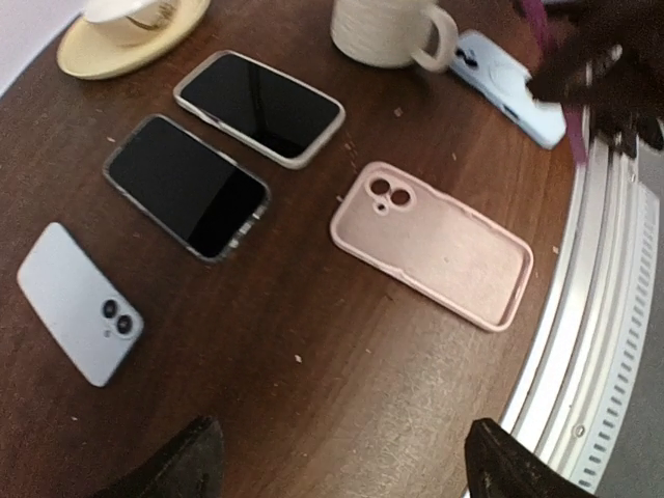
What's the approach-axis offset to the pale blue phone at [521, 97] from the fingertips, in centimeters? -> 27.7 cm.
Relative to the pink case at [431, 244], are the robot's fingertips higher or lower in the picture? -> Lower.
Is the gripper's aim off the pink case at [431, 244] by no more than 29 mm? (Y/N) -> N.
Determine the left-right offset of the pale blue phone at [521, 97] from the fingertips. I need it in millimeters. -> Right by 178 mm.
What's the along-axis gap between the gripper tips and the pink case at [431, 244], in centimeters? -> 17.6 cm.
